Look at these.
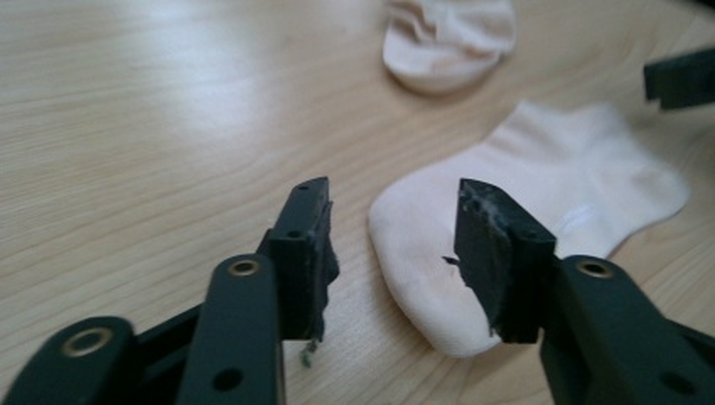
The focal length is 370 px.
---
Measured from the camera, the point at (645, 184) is 19.5cm away.
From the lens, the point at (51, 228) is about 13.7cm away.
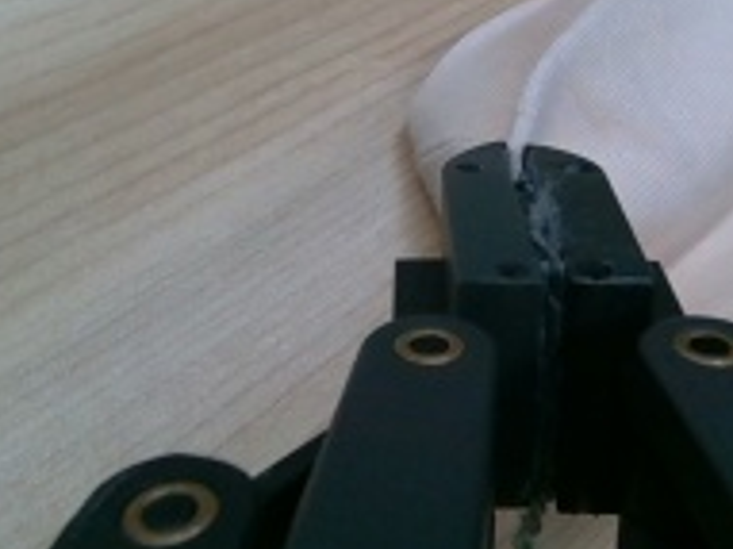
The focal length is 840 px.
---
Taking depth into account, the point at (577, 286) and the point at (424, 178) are 6.5cm apart.
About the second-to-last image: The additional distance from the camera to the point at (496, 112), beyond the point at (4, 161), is 6.8cm.
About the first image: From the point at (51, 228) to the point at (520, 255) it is 16.1cm.
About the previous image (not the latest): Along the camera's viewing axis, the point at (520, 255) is 7.3cm out.
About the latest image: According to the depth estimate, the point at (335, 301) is 13.2cm from the camera.
